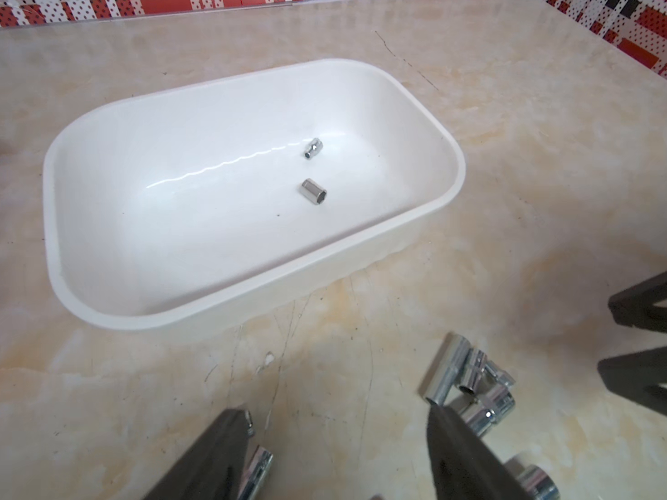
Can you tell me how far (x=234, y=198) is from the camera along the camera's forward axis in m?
0.253

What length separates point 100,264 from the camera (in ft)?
0.588

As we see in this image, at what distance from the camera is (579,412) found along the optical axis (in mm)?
192

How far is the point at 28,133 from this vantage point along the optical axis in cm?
27.8

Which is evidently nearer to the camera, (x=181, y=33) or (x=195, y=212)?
(x=195, y=212)

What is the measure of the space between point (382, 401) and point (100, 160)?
0.784ft

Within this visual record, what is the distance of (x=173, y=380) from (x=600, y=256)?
33.6cm

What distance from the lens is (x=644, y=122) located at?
373 millimetres

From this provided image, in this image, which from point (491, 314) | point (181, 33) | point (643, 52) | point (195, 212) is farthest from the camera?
point (643, 52)

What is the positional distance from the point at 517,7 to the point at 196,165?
0.613 meters

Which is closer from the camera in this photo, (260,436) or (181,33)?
(260,436)

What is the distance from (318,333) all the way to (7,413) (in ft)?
0.573

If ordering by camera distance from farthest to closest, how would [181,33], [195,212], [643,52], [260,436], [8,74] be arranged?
[643,52] > [181,33] > [8,74] > [195,212] > [260,436]

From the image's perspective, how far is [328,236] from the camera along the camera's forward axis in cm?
24.3

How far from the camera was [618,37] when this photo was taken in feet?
1.751

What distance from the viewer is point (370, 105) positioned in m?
0.272

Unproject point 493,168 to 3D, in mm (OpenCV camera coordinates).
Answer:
(159, -76, 304)

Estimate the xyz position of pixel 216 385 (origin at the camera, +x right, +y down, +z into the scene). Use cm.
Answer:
(-7.0, 7.6, 18.3)

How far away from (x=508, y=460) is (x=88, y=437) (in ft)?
0.766

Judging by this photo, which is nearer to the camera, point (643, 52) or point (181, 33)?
point (181, 33)

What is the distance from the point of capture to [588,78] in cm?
42.0

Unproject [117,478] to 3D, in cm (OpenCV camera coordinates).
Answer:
(-11.1, 11.0, 15.7)

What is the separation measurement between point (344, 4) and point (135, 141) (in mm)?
419
